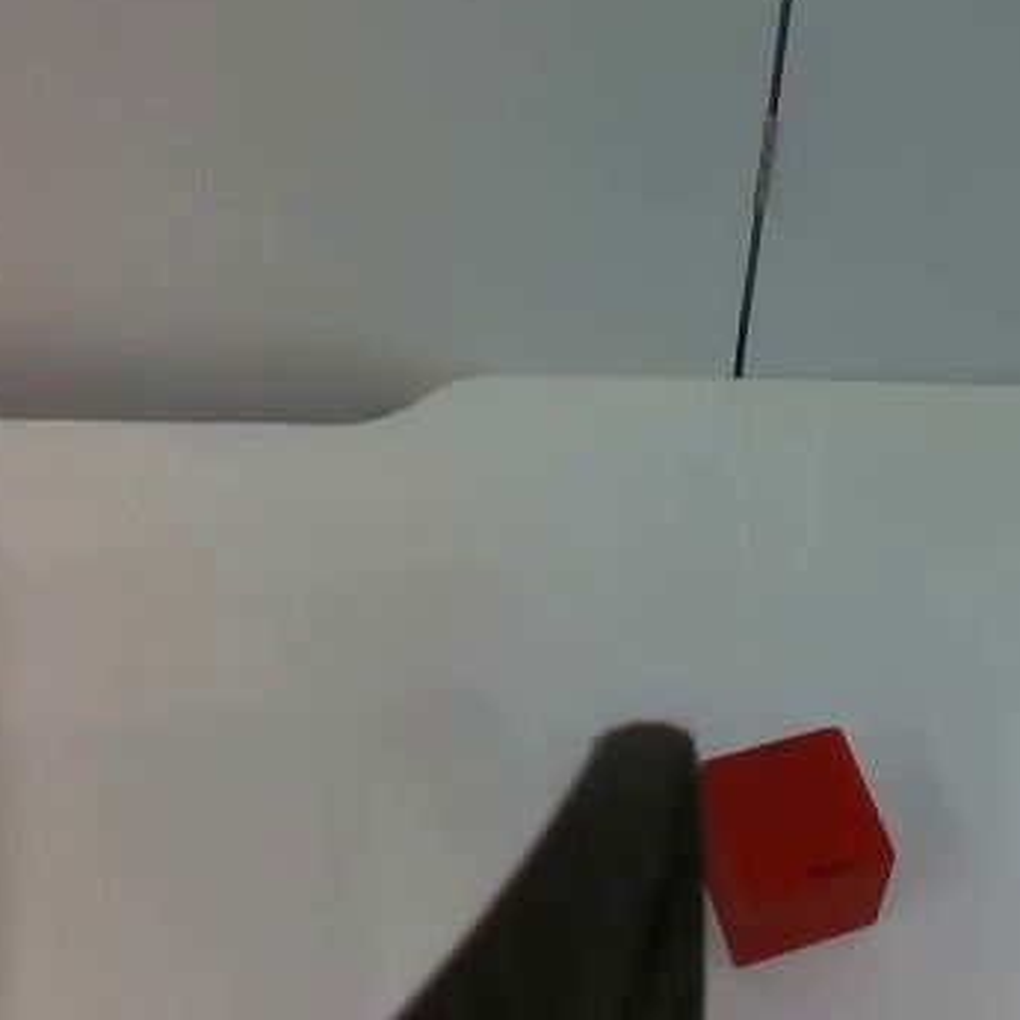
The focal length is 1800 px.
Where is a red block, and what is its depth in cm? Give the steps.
Pixel: (799, 855)
Edge pixels: (761, 747), (823, 938)
Span in pixels = sqrt((823 - 761)^2 + (938 - 747)^2) = 201 px
Actual span ≈ 6.4 cm
Distance from the camera = focal length * actual span / span in pixels = 1800 * 6.4 / 201 = 57.3 cm
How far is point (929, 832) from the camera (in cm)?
62.5
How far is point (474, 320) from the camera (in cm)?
73.1
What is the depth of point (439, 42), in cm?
62.5
